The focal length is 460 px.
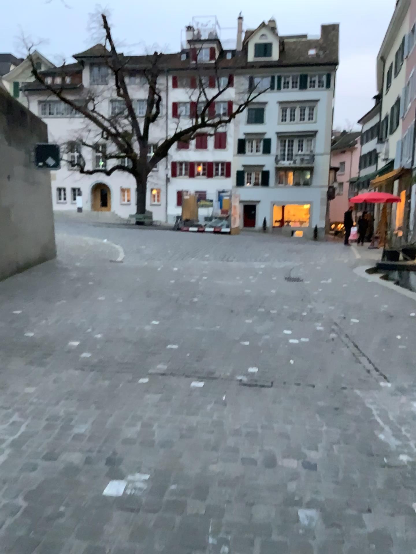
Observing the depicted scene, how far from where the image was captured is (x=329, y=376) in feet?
12.7

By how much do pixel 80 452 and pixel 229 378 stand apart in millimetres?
1523

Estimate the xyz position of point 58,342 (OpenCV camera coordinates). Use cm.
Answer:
(-142, 68, 444)

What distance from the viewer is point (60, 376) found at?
11.7ft

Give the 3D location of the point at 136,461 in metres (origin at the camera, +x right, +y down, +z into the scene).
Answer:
(-0.37, 0.99, 2.40)

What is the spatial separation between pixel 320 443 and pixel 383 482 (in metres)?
0.44

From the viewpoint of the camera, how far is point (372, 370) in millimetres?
4098

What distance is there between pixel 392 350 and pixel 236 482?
9.80 feet

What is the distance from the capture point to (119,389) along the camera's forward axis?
132 inches

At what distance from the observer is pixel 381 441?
109 inches

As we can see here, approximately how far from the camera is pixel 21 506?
2.00 meters

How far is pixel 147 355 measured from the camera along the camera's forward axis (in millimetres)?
4219

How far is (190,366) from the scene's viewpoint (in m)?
3.98

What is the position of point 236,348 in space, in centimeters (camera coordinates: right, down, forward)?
(29, 76, 455)

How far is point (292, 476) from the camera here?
2.36 m

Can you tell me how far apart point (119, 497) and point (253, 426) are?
104 centimetres

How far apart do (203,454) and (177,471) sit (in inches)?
8.7
